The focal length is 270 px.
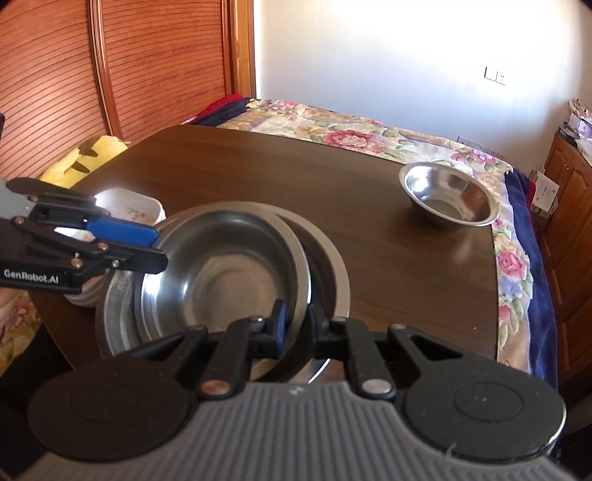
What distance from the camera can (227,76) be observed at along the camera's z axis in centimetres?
121.4

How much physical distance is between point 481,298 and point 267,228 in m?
0.218

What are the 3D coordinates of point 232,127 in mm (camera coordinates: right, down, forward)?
(-290, -516, 1124)

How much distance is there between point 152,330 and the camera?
0.144 metres

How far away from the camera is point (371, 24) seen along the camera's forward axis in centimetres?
145.3

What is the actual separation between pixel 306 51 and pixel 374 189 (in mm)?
2062

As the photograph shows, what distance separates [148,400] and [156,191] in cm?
37.0

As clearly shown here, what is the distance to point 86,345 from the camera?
0.181m

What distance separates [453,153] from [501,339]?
925 millimetres

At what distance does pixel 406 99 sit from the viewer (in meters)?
1.716

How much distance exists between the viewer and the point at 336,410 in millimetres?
49

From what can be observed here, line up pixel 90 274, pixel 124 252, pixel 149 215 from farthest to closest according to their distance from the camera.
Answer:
pixel 149 215, pixel 124 252, pixel 90 274

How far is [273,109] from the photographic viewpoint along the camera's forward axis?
4.372 feet

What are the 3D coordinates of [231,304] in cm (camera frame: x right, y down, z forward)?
(-4.3, 4.0, 17.4)

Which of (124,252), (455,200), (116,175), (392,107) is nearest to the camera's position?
(124,252)

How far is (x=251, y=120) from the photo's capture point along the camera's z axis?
1205 mm

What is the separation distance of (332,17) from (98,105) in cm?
174.6

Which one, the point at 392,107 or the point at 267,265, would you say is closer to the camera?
the point at 267,265

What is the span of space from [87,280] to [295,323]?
0.384 feet

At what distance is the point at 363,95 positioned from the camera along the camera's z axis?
1860 millimetres

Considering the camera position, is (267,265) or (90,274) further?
(267,265)

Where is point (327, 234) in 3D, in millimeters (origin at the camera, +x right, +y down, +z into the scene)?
(31, -9, 288)

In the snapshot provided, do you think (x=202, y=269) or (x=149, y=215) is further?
(x=149, y=215)
